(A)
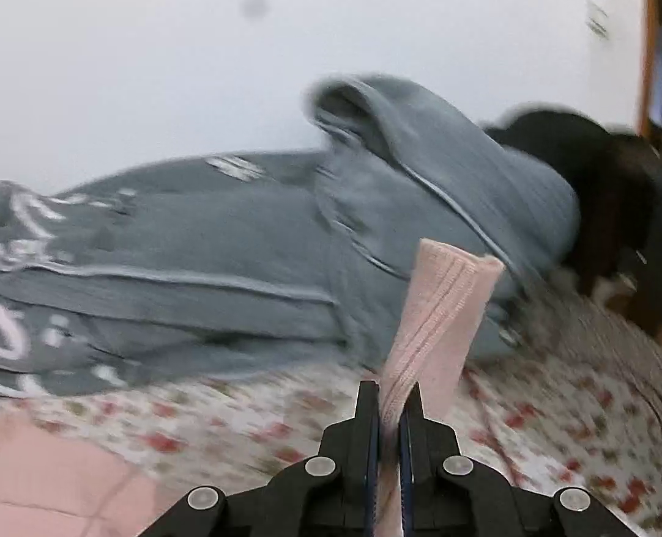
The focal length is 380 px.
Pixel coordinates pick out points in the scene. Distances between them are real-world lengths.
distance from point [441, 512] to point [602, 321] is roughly 21 in
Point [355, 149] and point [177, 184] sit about 12 in from each other.
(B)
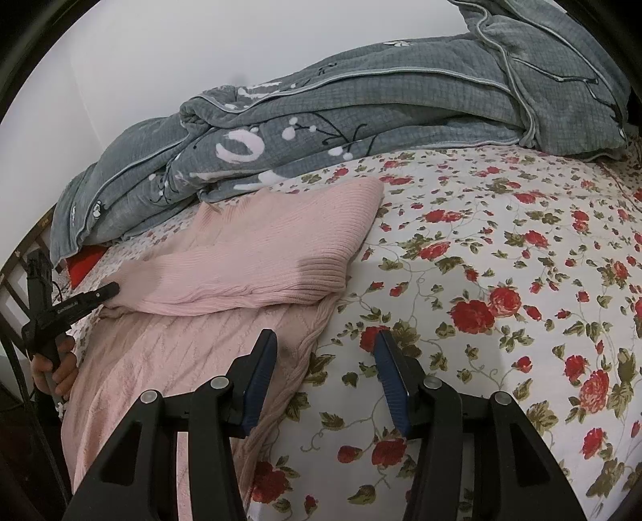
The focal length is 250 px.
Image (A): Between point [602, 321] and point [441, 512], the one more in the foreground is point [441, 512].
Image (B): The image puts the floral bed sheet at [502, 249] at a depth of 5 in.
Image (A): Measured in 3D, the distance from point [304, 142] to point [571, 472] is 26 in.
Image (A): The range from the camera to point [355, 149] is 18 in.
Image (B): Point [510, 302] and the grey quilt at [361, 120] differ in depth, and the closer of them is point [510, 302].
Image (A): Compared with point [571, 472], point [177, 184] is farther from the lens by 12 in.
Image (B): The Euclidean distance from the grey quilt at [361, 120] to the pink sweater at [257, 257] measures 10 in.
